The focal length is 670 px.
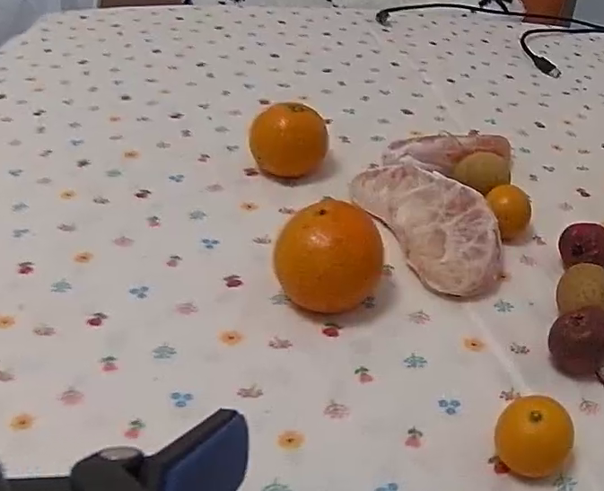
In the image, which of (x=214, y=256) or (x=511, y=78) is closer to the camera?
(x=214, y=256)

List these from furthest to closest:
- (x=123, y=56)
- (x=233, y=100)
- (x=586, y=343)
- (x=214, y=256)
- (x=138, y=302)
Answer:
(x=123, y=56)
(x=233, y=100)
(x=214, y=256)
(x=138, y=302)
(x=586, y=343)

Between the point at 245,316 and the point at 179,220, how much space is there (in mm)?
70

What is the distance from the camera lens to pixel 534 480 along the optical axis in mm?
188

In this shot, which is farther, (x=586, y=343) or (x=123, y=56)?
(x=123, y=56)

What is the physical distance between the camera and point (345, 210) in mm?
245

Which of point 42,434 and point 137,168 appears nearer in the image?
point 42,434

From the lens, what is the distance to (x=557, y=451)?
0.182m

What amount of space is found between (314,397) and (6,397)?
0.106 meters

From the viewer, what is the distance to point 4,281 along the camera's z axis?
0.837 ft

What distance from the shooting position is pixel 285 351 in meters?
0.233

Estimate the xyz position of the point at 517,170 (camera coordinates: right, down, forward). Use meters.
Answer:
(0.118, -0.042, 0.354)

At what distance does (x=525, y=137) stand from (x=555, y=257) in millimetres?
125

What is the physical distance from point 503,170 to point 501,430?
0.160m

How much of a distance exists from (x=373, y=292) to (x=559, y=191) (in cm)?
14.0

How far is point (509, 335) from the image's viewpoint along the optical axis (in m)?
0.244

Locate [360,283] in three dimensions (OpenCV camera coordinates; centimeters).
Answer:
(2.1, 1.3, 23.9)

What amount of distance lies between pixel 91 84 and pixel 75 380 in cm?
26.0

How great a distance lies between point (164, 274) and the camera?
26.4 cm

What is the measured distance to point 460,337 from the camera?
0.242 metres

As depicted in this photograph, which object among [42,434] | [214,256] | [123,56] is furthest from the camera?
[123,56]

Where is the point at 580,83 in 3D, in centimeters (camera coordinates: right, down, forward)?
(21.6, -13.0, 48.4)

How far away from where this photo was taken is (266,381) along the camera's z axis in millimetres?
222
